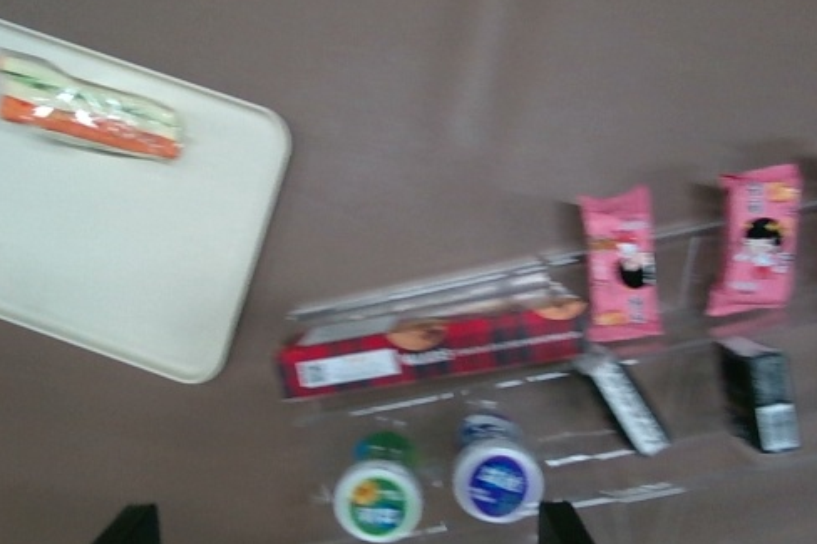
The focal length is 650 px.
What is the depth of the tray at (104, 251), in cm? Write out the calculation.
Physical span ≈ 27.1 cm
Opposite edges: (15, 323), (105, 55)
Apparent span = √((105 − 15)² + (323 − 55)²) = 283 px
Distance = focal length × physical span ÷ apparent span = 650 × 27.1 ÷ 283 = 62.2 cm
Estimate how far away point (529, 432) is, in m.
0.585
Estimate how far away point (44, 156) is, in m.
0.604
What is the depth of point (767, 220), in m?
0.505
